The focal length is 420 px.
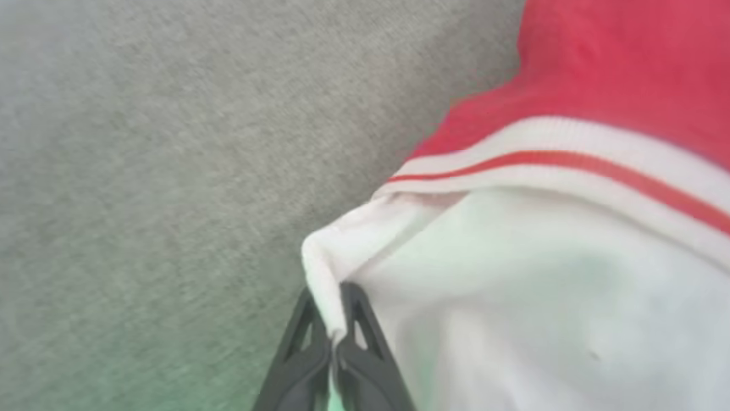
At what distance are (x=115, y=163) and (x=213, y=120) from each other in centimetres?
3.6

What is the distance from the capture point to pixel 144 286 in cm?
12.3

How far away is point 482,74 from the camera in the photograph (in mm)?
164

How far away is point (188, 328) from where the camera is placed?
0.121 meters

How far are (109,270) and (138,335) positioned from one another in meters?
0.023

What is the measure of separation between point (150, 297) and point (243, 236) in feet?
0.110

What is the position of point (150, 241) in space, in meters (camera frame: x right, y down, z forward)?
(-0.069, 0.011, 0.129)

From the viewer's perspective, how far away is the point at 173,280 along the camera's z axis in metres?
0.125

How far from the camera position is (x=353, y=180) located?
0.147 meters

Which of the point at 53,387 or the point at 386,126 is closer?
the point at 53,387

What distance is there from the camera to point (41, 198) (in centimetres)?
13.0

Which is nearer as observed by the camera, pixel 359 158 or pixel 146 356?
pixel 146 356

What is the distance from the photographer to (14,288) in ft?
0.387

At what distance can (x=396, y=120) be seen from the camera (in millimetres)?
155

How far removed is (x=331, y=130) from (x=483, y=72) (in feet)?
0.207

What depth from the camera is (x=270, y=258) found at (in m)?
0.132

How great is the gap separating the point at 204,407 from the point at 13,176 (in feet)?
0.323

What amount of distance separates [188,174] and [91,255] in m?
0.040

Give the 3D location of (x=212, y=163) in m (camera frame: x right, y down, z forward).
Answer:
(-0.053, -0.014, 0.142)

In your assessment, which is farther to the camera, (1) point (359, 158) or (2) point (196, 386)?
(1) point (359, 158)

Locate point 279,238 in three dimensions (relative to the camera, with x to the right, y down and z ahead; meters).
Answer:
(-0.028, 0.011, 0.136)
